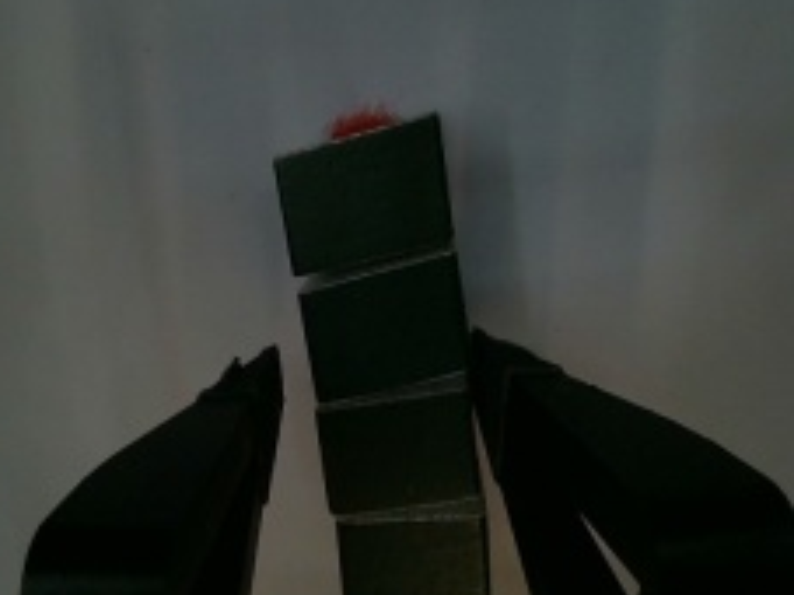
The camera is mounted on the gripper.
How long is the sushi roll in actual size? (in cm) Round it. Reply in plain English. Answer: Approximately 4 cm.
